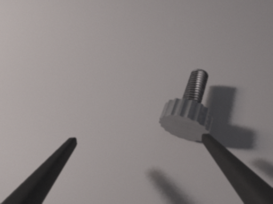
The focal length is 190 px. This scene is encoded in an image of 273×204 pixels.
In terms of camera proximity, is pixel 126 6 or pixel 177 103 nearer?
pixel 177 103

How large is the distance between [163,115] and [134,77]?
0.257ft

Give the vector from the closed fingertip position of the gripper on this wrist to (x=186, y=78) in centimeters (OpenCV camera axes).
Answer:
(5.0, -4.9, 6.9)

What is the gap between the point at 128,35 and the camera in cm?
24.5

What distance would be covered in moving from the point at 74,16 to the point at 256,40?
253mm

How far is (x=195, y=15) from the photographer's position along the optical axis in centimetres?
24.9

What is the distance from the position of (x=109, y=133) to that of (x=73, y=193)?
0.055 meters

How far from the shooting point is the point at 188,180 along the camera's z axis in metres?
0.139

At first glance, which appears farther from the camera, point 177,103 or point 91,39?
point 91,39

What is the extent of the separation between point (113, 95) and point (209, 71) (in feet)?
0.335

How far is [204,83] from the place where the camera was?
0.157 metres

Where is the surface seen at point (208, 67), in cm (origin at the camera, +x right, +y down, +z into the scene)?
(7.5, -3.7, 19.6)

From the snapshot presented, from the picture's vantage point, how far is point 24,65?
0.242 metres

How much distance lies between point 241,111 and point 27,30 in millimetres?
311

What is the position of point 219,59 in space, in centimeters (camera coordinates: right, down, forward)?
(8.9, -4.6, 20.0)

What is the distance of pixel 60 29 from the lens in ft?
0.905

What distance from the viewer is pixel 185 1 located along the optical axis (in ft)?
0.883

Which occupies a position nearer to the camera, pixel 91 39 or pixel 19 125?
pixel 19 125

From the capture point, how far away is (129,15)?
0.887 ft

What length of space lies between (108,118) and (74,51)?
4.64 inches

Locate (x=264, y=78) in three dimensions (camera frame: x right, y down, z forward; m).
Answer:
(0.122, -0.022, 0.178)

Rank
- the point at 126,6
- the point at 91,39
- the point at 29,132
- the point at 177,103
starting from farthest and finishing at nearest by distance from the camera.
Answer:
1. the point at 126,6
2. the point at 91,39
3. the point at 29,132
4. the point at 177,103

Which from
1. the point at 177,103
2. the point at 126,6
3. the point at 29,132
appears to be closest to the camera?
the point at 177,103

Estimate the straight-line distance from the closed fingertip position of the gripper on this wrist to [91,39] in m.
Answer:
0.180

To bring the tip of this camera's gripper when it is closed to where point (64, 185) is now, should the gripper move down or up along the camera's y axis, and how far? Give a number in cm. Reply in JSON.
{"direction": "down", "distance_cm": 4.2}

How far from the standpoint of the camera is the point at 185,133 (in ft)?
0.480

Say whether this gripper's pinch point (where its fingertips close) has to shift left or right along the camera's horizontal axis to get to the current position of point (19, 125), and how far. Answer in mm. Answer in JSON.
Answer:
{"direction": "left", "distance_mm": 121}
